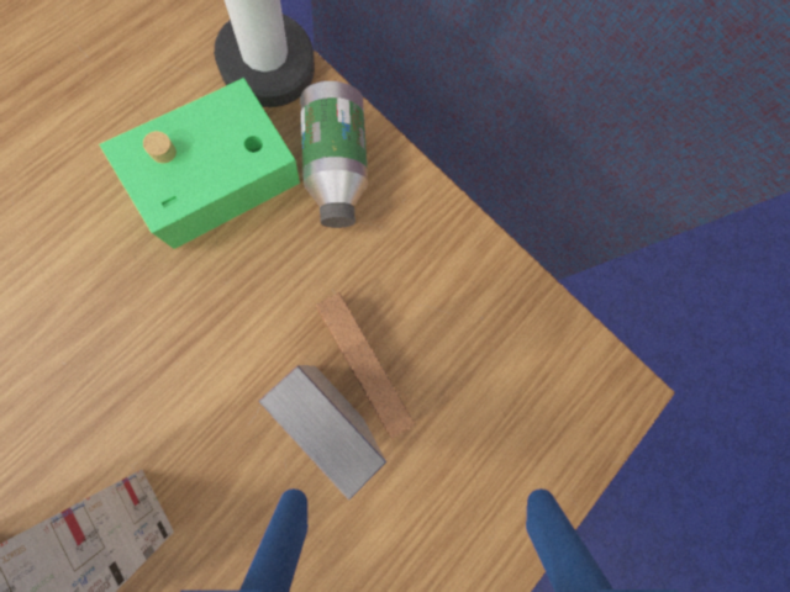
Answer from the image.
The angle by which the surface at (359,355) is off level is 0 deg.
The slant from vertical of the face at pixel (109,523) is 0 deg.
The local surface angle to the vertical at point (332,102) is 89 deg.
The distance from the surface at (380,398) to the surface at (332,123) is 22.9 centimetres.
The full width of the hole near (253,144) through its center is 1.5 centimetres.
